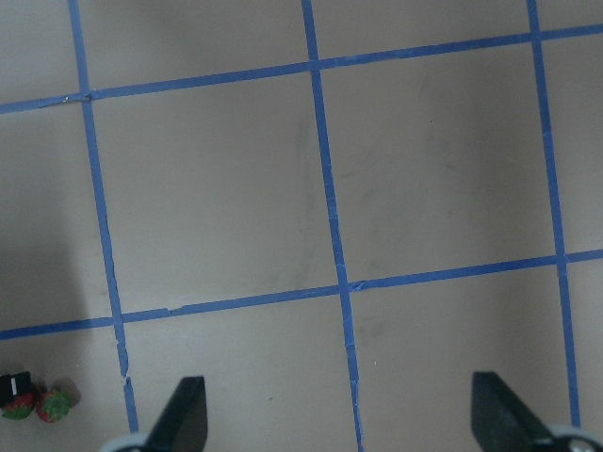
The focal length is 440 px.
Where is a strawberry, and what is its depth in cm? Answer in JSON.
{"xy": [53, 405], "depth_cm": 44.5}
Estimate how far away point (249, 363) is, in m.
0.47
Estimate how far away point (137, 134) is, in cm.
45.8
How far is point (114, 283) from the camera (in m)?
0.47
